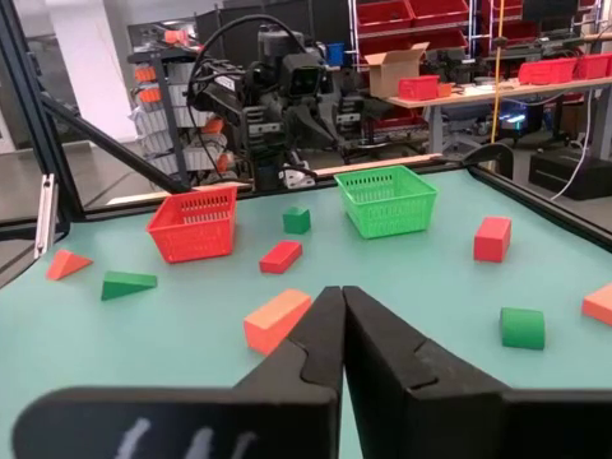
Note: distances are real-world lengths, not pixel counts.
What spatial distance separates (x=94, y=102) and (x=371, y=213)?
4.25 m

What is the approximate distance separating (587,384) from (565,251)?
0.675 feet

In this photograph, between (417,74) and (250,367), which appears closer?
(250,367)

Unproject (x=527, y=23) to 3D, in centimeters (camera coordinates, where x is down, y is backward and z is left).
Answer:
(-173.7, -349.2, -186.4)

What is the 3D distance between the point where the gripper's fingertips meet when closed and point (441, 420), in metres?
0.06

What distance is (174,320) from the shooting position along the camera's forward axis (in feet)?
1.37

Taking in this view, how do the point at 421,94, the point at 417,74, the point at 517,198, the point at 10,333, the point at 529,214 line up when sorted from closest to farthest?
the point at 10,333 → the point at 529,214 → the point at 517,198 → the point at 421,94 → the point at 417,74

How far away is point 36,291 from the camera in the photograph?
0.51 m

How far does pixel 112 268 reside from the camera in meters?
0.55

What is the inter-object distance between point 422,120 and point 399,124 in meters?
0.22

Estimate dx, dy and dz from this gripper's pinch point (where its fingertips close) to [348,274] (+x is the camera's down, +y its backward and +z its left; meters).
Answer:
(0.032, -0.354, -0.038)

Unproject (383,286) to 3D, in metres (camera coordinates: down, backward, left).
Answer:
(0.059, -0.433, -0.080)

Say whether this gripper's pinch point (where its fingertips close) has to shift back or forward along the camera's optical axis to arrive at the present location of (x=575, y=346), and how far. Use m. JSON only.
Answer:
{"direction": "forward", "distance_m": 0.210}

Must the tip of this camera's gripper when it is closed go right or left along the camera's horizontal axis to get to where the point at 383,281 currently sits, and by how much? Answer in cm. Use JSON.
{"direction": "right", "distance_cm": 7.2}

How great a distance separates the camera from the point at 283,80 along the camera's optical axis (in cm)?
58.2

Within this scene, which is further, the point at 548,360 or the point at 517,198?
the point at 517,198

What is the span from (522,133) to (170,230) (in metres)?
3.72

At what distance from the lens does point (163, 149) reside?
2585 millimetres

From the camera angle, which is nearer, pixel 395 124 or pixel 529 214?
pixel 529 214

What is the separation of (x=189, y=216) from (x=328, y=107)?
10.49 inches

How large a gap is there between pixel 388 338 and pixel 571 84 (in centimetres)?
275.4

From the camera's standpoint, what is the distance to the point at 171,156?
2614 millimetres

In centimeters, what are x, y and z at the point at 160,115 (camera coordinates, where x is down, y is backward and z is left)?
(-69.6, -250.8, 89.1)

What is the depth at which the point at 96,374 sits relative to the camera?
353mm

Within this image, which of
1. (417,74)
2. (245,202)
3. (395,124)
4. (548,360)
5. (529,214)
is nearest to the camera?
(548,360)

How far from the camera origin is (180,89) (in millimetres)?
2486

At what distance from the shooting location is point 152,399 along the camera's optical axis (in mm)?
35
